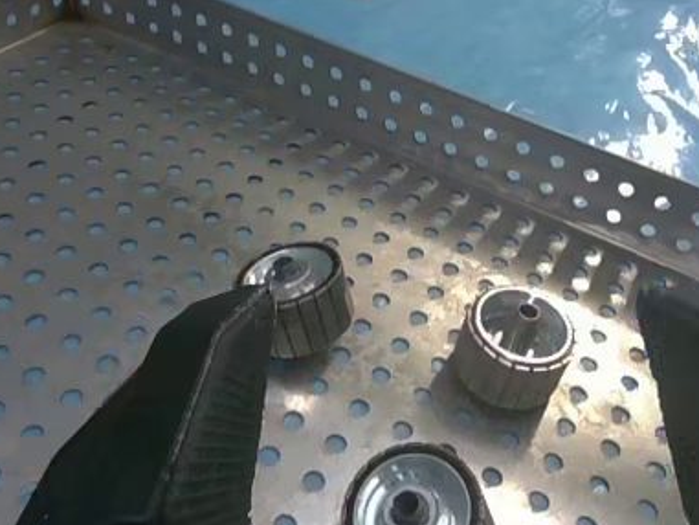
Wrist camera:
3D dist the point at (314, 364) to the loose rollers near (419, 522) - 2.9 inches
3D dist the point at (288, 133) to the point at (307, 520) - 7.2 inches
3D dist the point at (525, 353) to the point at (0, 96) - 10.0 inches
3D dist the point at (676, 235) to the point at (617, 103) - 4.7 inches
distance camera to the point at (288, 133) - 12.9 inches
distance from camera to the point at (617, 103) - 14.9 inches
